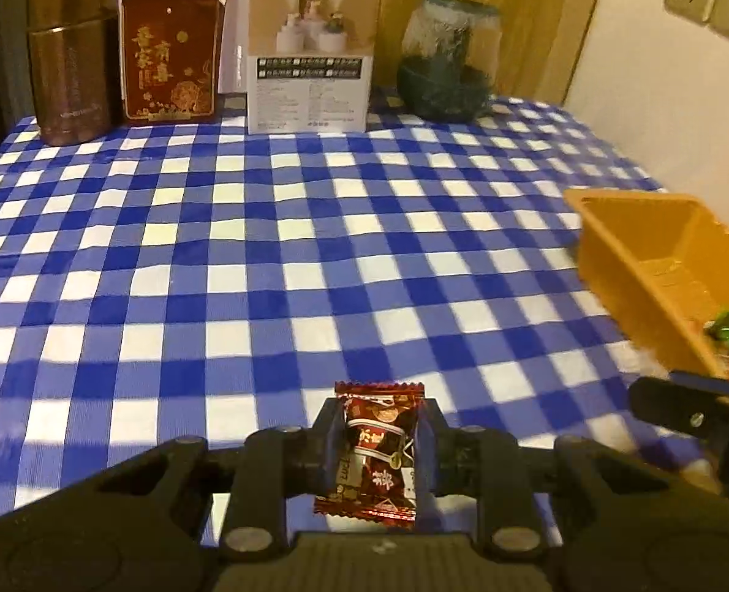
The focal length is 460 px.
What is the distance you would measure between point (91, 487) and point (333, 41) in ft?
1.502

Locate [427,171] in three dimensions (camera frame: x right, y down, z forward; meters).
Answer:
(0.064, -0.128, 0.453)

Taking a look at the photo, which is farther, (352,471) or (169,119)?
(169,119)

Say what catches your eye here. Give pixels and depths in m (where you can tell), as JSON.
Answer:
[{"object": "teal glass jar", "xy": [450, 60]}, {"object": "brown metal canister", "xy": [68, 57], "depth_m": 0.359}, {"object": "blue-and-white checked tablecloth", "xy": [272, 253], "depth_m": 0.335}, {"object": "white carton", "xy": [312, 48], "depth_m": 0.419}, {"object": "red printed box", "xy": [169, 54], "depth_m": 0.412}]

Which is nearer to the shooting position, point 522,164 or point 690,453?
point 690,453

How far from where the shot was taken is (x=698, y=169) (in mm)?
473

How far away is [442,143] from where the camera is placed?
506 mm

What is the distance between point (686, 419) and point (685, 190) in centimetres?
52.7

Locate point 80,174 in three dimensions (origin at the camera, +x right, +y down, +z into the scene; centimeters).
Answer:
(-28.3, -12.1, 38.0)

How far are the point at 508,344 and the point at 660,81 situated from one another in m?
0.516

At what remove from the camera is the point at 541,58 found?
0.635 metres

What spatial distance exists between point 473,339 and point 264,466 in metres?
0.231

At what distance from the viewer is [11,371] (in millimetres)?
219

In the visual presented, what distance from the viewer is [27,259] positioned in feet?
0.946

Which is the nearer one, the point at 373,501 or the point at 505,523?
the point at 505,523

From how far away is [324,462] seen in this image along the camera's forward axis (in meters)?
0.097

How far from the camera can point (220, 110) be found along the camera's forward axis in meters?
0.507

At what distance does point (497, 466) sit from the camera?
83mm
